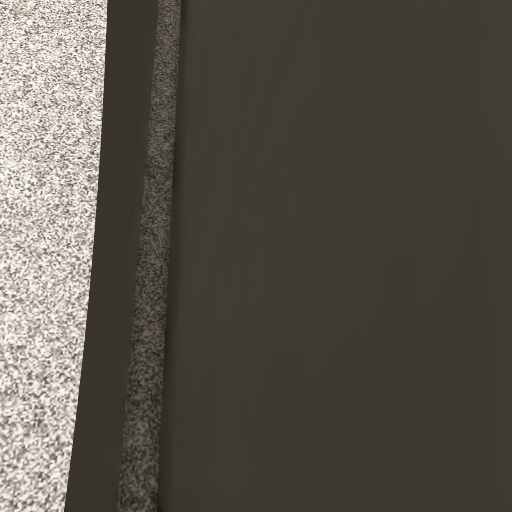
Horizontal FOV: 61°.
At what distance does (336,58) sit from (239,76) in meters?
0.35

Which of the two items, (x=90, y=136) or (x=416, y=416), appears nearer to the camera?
(x=416, y=416)

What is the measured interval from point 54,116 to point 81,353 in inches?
41.35

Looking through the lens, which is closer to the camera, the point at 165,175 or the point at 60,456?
the point at 60,456

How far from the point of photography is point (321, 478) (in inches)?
10.39

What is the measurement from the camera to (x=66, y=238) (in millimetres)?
1653

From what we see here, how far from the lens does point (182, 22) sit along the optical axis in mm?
2132

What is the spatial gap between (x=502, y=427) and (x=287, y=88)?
1.085 feet

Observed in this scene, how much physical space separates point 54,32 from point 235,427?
7.373 feet

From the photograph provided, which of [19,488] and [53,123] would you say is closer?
[19,488]

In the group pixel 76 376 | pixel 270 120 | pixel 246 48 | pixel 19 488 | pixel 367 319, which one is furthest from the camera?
pixel 76 376

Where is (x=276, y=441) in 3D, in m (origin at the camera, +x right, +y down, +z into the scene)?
(0.016, 0.148, 0.347)

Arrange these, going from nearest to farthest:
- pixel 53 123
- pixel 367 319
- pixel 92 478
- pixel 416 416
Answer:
pixel 92 478 < pixel 416 416 < pixel 367 319 < pixel 53 123

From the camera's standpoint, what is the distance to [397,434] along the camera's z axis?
0.19 m

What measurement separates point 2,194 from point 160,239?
0.61 m

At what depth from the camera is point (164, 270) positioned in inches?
67.11

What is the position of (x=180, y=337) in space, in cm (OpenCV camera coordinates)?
(-19.0, 20.5, 108.8)

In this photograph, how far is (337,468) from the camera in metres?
0.24

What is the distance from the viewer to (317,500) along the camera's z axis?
26.7 centimetres

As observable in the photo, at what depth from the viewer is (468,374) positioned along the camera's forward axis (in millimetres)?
156

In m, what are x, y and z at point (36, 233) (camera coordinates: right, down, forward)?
(-0.826, -0.085, 1.630)

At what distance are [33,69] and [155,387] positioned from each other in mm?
1519

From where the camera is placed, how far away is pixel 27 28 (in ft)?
6.71
